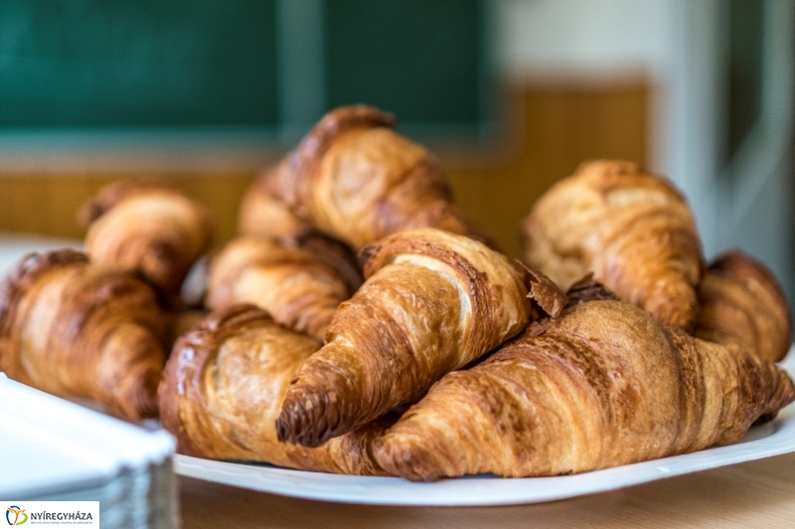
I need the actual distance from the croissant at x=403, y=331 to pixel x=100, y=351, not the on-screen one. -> 17 cm
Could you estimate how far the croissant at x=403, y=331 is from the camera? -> 47 cm
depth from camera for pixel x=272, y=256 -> 61 cm
